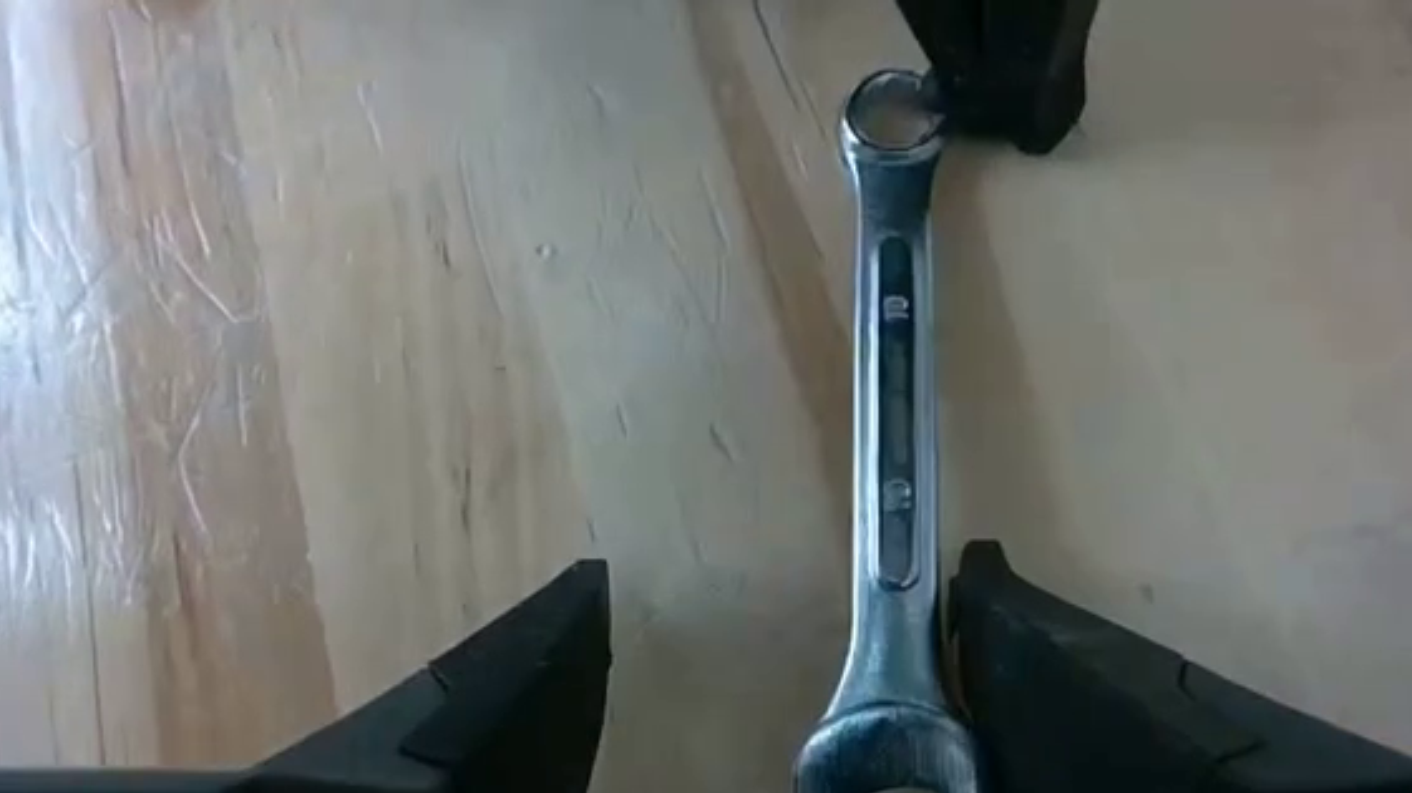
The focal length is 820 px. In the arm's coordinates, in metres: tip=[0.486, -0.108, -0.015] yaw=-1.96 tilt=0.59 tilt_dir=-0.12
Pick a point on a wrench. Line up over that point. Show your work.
Wrench: pixel (889, 479)
Spot straight below the gripper: (787, 602)
Error right in the picture: about 0.014 m
Error up in the picture: about 0.014 m
Picture right, in the arm's axes = (cos(yaw), sin(yaw)) = (cos(-1.96), sin(-1.96)) = (-0.379, -0.925)
Picture up, in the arm's axes = (-sin(yaw), cos(yaw)) = (0.925, -0.379)
Move = error right * picture right + error up * picture up = 0.014 * (-0.379, -0.925) + 0.014 * (0.925, -0.379) = (0.008, -0.018) m
Goal = tip + move = (0.486, -0.108) + (0.008, -0.018) = (0.494, -0.126) m
Length of the move = sqrt(0.008^2 + (-0.018)^2) = 0.01970 m
Lined up before the move (within 0.02 m)? 0.01970 < 0.02, so yes
